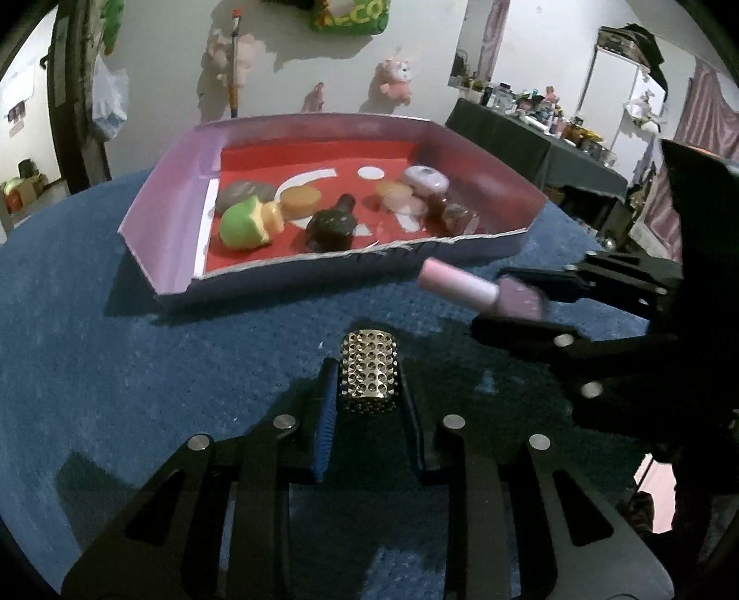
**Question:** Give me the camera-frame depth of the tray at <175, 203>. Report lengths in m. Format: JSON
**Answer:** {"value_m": 0.21}

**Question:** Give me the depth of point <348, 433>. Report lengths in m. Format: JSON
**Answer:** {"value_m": 0.13}

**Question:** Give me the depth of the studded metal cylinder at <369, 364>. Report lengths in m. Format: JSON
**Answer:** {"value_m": 0.11}

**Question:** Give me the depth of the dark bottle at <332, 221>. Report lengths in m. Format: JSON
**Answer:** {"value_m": 0.21}

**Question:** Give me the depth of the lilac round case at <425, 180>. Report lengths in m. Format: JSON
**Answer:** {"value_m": 0.28}

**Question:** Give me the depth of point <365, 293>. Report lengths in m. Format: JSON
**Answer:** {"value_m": 0.19}

